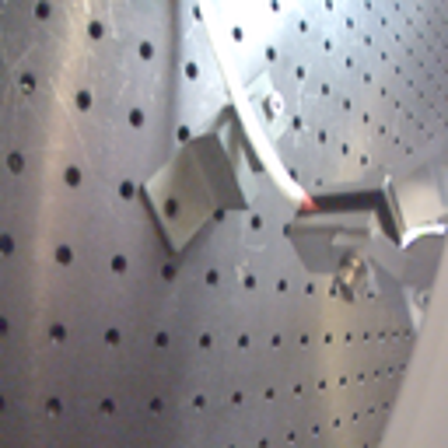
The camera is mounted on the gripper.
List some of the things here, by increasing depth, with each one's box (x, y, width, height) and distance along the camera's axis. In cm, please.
- gray metal block: [144, 119, 115, 133]; 17.0 cm
- metal screw: [266, 91, 18, 28]; 19.9 cm

